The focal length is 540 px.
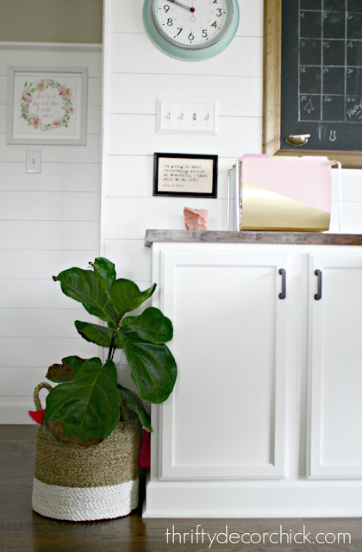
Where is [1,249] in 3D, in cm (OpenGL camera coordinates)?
(-98, 14, -293)

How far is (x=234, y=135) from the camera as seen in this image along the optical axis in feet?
6.58

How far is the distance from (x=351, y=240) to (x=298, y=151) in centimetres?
49

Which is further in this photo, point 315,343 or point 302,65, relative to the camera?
point 302,65

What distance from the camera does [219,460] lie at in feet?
5.39

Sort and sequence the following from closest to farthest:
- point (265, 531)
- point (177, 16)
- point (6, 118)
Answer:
point (265, 531) → point (177, 16) → point (6, 118)

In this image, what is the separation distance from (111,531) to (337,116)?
5.33ft

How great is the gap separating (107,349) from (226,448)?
2.14 feet

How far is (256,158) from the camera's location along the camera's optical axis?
175 centimetres

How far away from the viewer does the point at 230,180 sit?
6.54 ft

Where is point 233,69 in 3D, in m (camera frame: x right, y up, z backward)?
(0.19, 0.77, -2.01)

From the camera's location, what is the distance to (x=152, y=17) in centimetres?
196

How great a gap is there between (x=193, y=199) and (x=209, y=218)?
0.30 ft

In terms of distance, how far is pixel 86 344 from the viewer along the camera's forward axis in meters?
2.95

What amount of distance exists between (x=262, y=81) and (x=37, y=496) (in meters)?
1.63

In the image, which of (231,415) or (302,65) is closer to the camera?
(231,415)

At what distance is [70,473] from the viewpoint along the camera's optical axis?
161cm

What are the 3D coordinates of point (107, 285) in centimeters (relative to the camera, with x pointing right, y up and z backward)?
(-22, -3, -161)

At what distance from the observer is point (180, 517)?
164 cm

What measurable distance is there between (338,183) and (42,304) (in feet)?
5.59

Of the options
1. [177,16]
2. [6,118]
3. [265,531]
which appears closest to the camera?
[265,531]

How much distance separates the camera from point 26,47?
2.89 metres
